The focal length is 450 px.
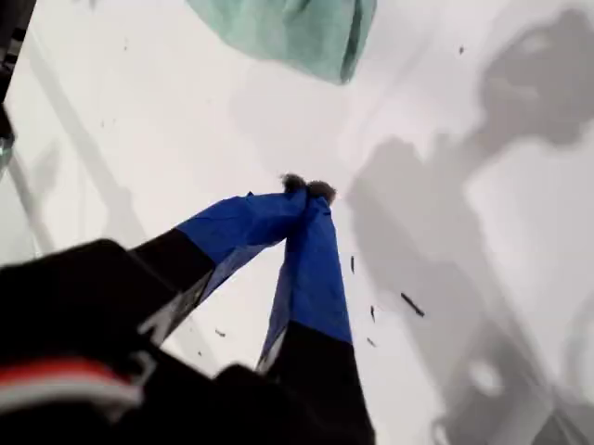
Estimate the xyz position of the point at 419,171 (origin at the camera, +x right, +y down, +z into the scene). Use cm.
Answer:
(6.7, -2.8, 24.5)

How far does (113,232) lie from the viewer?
0.426 metres

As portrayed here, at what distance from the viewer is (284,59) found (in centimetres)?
29.0

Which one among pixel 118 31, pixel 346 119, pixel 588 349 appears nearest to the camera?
pixel 588 349

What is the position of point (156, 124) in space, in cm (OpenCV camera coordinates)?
(-11.4, -8.1, 37.8)

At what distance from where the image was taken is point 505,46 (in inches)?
8.56

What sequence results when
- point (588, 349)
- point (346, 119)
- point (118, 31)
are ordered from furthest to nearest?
point (118, 31), point (346, 119), point (588, 349)

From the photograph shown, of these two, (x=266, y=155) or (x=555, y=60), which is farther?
(x=266, y=155)

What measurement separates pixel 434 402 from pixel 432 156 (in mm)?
131

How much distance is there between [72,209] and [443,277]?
1.266 ft

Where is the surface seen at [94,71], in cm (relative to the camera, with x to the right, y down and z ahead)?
(-18.6, -14.1, 42.9)

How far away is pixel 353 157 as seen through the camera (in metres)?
0.269

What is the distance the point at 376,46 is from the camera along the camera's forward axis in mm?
256

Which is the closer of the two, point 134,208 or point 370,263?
point 370,263

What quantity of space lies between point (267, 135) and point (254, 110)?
2.1 cm

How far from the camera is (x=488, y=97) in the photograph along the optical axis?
22.3 cm

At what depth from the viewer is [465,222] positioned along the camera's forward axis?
0.231 meters

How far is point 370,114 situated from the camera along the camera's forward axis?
26.1 centimetres

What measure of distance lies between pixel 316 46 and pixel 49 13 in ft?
1.152

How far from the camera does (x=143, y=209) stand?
0.396m

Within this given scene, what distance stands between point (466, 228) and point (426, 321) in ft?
0.179

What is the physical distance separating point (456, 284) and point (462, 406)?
0.063 metres

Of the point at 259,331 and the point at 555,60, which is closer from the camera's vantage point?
the point at 555,60
